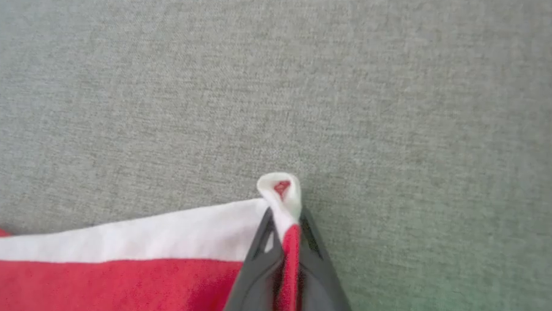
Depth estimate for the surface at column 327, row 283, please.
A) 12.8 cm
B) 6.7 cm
B
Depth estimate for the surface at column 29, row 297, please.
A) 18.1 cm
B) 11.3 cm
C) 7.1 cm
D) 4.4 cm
B
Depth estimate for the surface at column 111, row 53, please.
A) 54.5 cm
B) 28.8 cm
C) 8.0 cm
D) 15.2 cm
D
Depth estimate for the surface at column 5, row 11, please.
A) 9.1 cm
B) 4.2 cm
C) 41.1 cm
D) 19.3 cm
D
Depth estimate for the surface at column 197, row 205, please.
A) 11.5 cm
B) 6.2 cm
A
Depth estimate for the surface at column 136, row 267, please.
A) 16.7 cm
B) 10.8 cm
B
